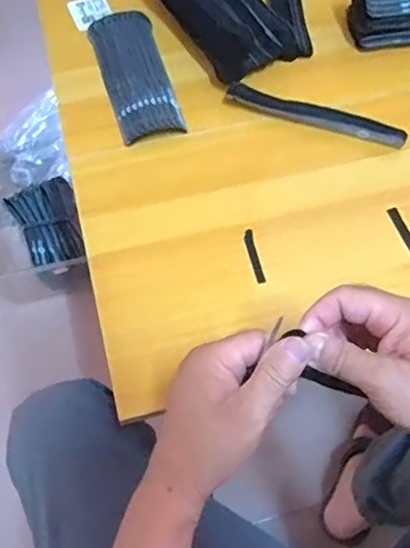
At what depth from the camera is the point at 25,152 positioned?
1.131 metres

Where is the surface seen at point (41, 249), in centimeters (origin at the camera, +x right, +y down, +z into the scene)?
(-30.6, -4.4, 104.2)

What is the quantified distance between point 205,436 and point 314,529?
2.110ft

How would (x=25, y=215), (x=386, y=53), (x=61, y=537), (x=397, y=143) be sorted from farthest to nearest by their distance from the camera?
(x=25, y=215) > (x=386, y=53) > (x=397, y=143) > (x=61, y=537)

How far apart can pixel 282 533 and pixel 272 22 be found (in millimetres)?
741

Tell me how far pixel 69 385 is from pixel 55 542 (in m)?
0.146

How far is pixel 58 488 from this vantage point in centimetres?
46.1

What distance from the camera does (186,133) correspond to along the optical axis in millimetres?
615

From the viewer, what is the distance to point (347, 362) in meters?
0.338

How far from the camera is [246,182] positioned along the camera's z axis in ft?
2.028

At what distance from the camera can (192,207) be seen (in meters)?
0.590

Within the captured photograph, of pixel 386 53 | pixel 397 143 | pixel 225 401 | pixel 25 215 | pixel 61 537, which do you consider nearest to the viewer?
pixel 225 401

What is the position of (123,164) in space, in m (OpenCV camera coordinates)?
(-0.087, -0.116, 0.600)

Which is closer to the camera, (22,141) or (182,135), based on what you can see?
(182,135)

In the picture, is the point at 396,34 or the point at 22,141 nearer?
the point at 396,34

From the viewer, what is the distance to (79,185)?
0.584 metres

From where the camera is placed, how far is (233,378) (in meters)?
0.347

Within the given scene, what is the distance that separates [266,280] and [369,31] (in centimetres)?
34.2

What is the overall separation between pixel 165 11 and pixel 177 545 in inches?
24.47

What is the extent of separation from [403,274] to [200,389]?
27.9 cm

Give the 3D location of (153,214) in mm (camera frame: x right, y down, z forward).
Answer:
(-53, -62, 580)

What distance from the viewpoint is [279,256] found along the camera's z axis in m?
0.541

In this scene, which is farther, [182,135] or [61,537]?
[182,135]
